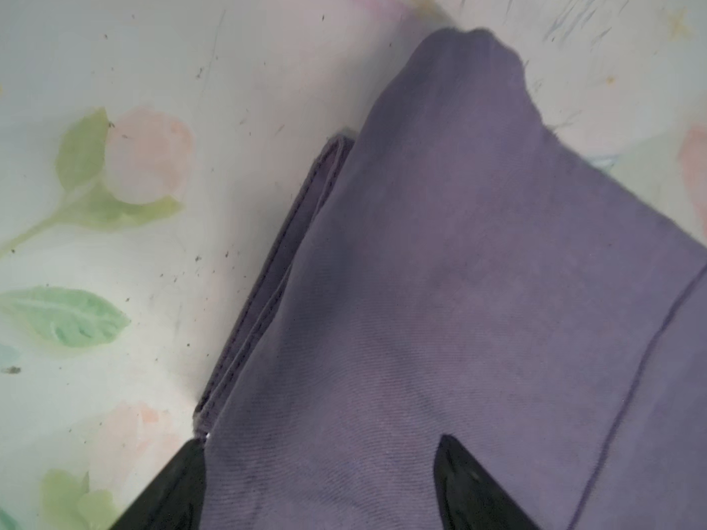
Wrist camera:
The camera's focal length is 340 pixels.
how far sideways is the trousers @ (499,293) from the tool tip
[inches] right: 3.3
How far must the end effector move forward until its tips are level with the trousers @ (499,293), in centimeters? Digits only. 7.0
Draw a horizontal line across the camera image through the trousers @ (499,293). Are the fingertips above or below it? below
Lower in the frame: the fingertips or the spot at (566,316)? the fingertips
